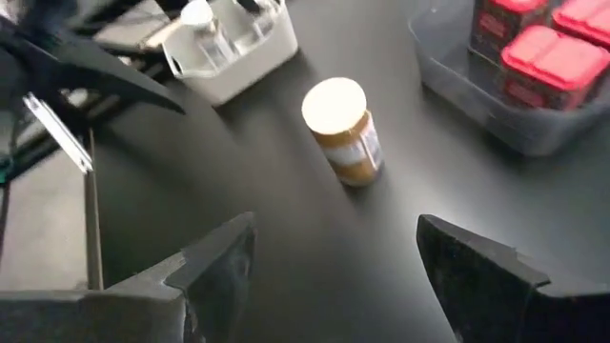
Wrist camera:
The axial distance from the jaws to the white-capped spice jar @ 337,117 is 170 millimetres.
